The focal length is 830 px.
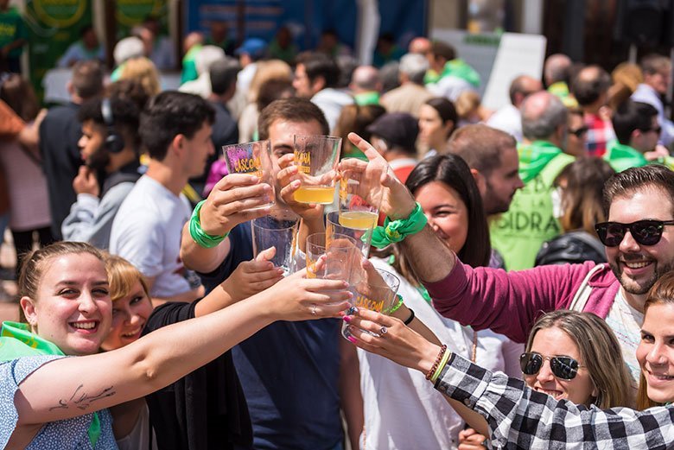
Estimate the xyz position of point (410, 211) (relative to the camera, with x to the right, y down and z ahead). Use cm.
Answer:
(23, -4, 264)

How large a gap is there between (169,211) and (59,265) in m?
1.56

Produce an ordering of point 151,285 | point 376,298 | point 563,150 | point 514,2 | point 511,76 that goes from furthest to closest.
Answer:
point 514,2
point 511,76
point 563,150
point 151,285
point 376,298

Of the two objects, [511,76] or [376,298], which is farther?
[511,76]

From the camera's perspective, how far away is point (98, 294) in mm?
2674

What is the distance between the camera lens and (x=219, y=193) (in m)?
2.42

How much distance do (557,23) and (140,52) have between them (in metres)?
7.71

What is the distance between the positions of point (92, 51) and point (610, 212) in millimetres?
12712

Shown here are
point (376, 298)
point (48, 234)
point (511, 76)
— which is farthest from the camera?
point (511, 76)

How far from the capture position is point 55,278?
8.57 feet

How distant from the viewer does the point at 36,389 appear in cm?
228

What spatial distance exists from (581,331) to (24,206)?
233 inches

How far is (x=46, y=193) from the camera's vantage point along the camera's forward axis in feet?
24.4

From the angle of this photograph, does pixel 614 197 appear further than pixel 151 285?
No

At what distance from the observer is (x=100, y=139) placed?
5293 mm

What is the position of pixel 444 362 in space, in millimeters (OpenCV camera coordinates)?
(285, 364, 2201)

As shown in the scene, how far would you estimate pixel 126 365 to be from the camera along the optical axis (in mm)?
2285

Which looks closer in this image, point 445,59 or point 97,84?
point 97,84

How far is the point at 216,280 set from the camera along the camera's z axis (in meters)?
2.93

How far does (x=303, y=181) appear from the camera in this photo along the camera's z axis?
2494mm

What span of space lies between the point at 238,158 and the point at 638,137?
15.7 feet

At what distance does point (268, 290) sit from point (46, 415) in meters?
0.71

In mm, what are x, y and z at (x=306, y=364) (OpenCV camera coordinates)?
(-113, 512, 3053)
